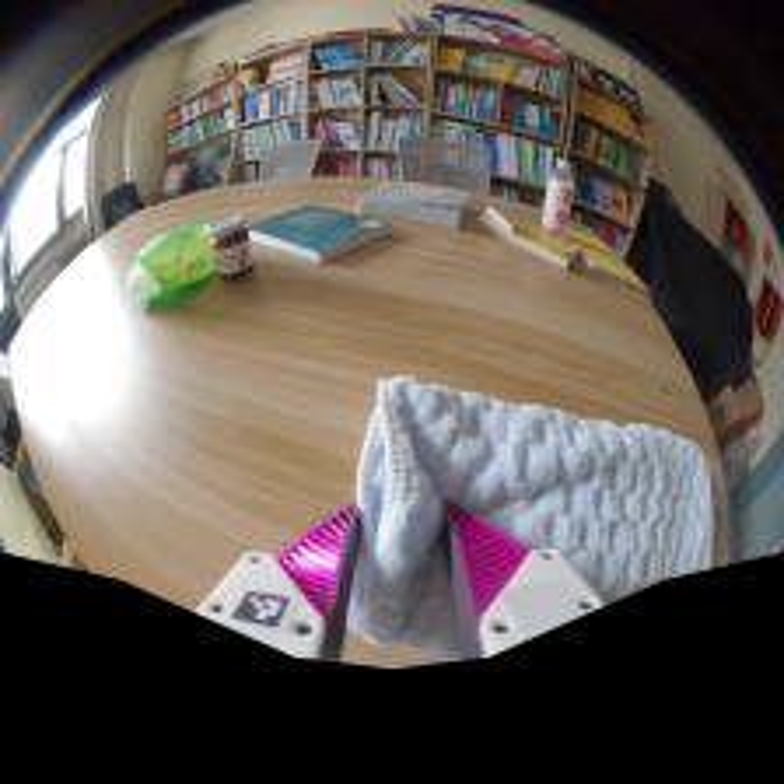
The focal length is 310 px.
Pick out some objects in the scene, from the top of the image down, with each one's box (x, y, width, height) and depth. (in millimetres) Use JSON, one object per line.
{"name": "wooden bookshelf", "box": [430, 35, 140, 171], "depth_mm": 1488}
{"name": "gray chair", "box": [399, 140, 91, 52], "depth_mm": 1110}
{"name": "gray chair", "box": [259, 140, 63, 42], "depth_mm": 1532}
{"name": "white bottle", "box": [542, 161, 32, 73], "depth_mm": 511}
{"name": "teal book", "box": [248, 206, 144, 56], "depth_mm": 455}
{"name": "open book", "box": [480, 206, 168, 88], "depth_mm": 558}
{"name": "brown jar", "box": [210, 217, 42, 63], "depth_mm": 324}
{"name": "green plastic bag", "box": [126, 220, 91, 88], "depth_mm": 338}

